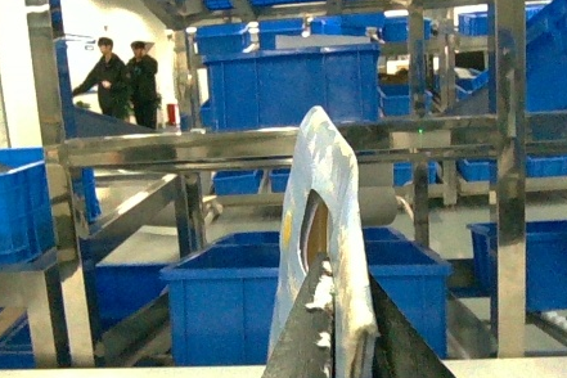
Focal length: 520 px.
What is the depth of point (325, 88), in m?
1.022
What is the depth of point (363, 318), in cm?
7.6
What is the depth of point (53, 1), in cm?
75.6
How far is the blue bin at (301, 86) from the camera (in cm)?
102.5
